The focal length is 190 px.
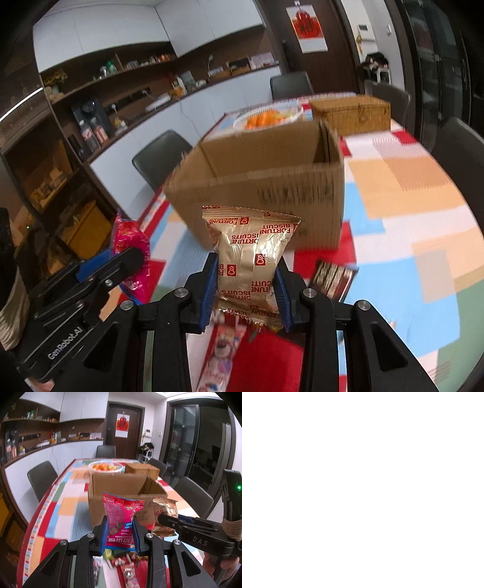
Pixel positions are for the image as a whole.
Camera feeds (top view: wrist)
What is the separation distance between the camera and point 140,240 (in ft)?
0.40

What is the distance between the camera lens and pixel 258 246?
10.1 cm

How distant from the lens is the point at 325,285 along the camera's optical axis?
202 millimetres

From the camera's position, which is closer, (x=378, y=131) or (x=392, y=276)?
(x=392, y=276)

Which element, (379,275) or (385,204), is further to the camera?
(385,204)

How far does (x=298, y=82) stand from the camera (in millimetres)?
1314

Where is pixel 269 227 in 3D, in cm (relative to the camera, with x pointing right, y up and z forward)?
(1.4, -1.1, 10.6)

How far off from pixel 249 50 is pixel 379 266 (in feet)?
7.45

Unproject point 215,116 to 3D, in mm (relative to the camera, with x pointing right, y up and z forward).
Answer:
(-334, 1052, 1953)

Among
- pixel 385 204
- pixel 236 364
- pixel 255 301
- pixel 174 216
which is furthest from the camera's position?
pixel 174 216

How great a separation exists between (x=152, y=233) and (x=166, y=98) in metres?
1.34

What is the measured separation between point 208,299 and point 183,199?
181mm

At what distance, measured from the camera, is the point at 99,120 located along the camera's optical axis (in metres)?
0.97

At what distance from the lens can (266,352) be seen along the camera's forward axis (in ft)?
0.58

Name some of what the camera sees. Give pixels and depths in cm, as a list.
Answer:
- shiny gold foil biscuit packet (251, 262): 9.9 cm
- woven wicker basket (351, 116): 42.2 cm

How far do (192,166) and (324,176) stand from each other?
0.731ft

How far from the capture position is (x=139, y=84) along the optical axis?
136.5cm

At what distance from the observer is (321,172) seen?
161 mm
